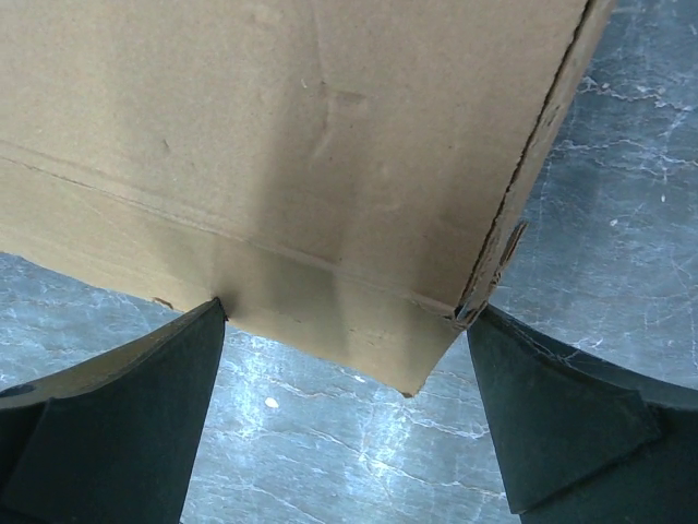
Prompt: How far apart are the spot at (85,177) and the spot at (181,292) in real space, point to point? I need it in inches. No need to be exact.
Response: 2 inches

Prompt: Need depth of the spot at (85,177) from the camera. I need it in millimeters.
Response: 117 millimeters

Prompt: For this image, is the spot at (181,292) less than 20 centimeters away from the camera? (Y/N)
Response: Y

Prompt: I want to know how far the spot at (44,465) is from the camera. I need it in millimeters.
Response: 62 millimeters

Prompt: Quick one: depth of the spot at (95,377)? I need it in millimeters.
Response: 82 millimeters

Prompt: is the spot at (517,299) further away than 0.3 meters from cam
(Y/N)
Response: N

